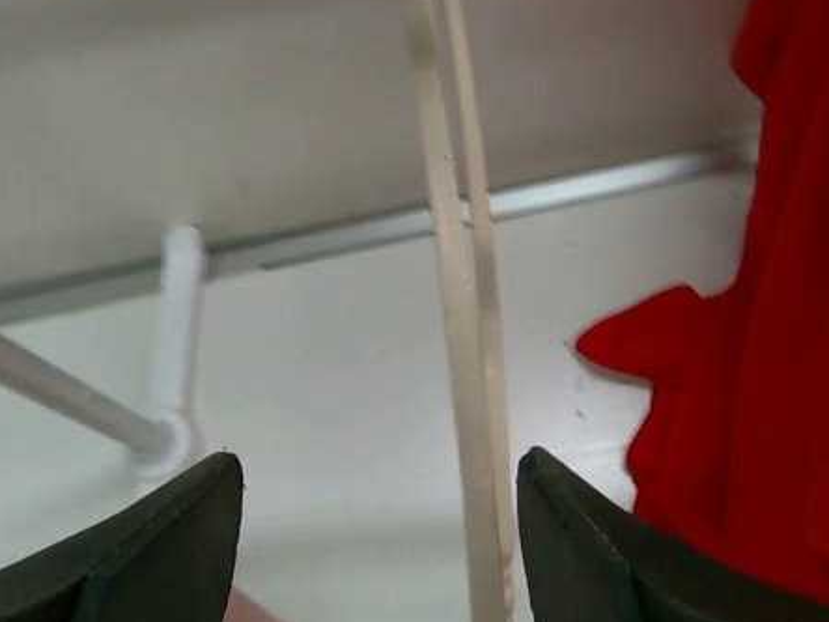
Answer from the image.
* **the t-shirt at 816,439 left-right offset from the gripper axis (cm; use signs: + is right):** 21.4
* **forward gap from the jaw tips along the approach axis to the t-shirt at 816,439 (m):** 0.128
